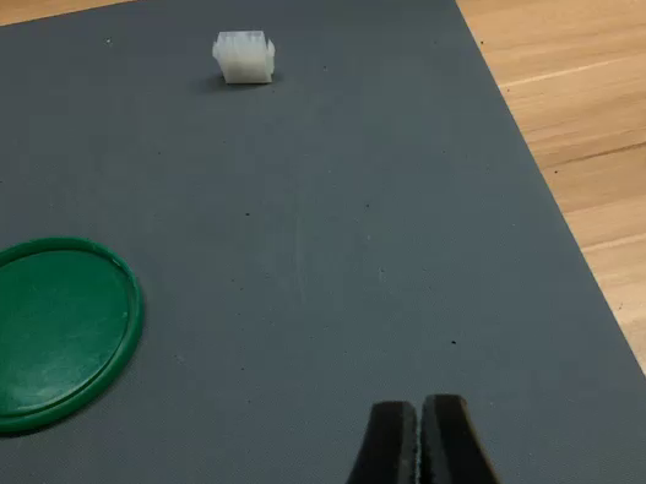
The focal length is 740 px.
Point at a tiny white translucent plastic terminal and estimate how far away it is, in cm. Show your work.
Pixel: (242, 53)
Opposite edges: (213, 56), (273, 56)
Size in pixels = 273 - 213 = 60 px
Actual size ≈ 3.0 cm
Depth = focal length * actual size / size in pixels = 740 * 3.0 / 60 = 37.0 cm
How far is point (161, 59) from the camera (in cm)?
40.6
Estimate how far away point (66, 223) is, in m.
0.335
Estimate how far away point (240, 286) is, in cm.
30.8
